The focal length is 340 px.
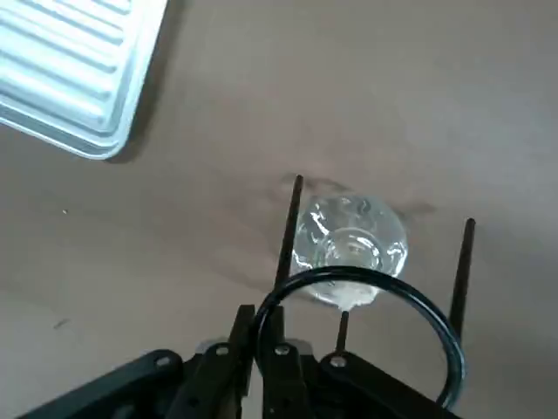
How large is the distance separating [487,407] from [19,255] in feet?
1.406

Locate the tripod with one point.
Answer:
(365,289)

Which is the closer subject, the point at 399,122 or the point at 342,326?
the point at 399,122

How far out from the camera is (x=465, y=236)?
256mm

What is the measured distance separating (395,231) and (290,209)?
0.078m

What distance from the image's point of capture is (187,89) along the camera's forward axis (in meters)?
0.241

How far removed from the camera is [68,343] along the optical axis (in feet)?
1.013

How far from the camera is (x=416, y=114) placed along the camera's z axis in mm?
235

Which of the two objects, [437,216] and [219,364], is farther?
[437,216]

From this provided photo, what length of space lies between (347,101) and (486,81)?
3.66 inches

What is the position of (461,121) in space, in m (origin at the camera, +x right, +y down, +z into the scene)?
(0.126, -0.064, 0.234)

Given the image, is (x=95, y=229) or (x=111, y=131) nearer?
(x=111, y=131)

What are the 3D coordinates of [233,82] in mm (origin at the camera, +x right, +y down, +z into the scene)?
(-33, -93, 238)

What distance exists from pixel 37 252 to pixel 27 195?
5.0cm

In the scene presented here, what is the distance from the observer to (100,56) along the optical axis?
23.7cm

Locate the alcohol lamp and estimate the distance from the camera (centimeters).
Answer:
(351, 248), 20.4 centimeters

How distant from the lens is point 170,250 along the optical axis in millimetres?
277

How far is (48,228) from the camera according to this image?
0.915ft

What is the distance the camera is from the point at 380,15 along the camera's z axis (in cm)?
22.0
